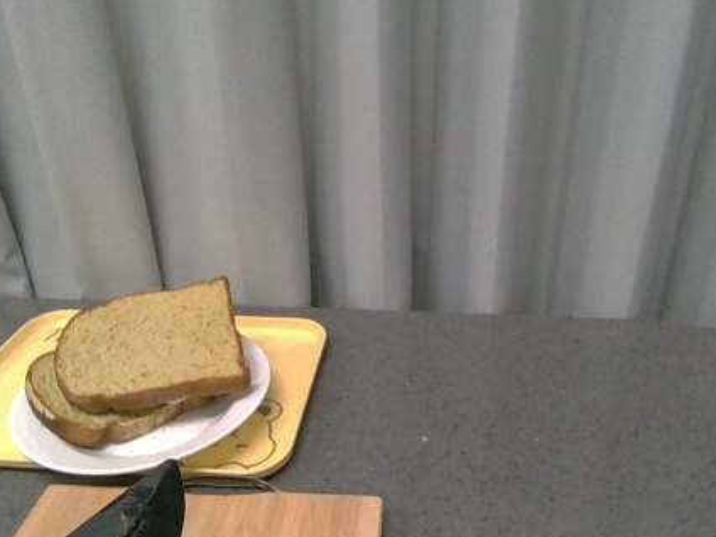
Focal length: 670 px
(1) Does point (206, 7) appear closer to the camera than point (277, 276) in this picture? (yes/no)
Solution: yes
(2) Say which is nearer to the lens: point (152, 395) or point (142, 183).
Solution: point (152, 395)
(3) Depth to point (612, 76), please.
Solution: 624 millimetres
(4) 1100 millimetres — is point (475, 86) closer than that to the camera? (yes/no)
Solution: yes
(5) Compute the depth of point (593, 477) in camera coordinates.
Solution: 481 millimetres
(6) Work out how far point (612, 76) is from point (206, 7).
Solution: 366 millimetres
